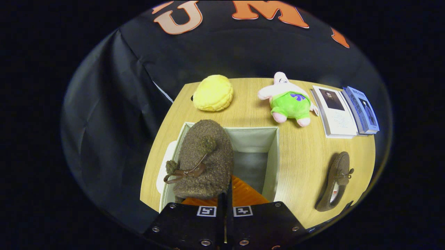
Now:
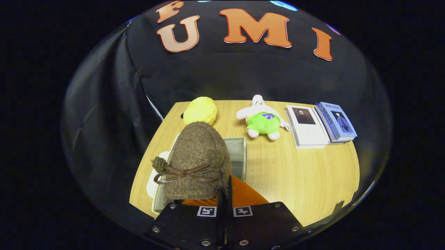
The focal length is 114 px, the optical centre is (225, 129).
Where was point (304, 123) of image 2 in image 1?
[334, 108]
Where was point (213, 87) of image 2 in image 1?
[225, 65]
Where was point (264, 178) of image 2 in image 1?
[290, 173]
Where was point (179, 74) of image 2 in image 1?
[185, 54]
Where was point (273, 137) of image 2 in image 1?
[303, 123]
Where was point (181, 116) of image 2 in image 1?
[191, 99]
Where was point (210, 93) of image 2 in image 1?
[223, 72]
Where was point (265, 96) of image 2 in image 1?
[287, 74]
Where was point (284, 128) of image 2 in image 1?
[313, 112]
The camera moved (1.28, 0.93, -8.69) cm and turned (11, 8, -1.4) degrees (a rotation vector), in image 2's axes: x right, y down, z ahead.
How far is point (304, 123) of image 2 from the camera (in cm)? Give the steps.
Same point in image 1: (334, 108)
Lens distortion: too large to triangulate
Estimated depth ≈ 44.6 cm
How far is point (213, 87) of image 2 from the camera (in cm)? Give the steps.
Same point in image 1: (225, 65)
Lens distortion: too large to triangulate
Estimated depth ≈ 69.3 cm
